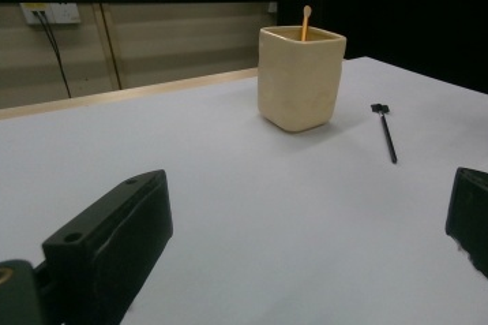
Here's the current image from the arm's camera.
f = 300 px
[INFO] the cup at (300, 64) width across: 0.097 m
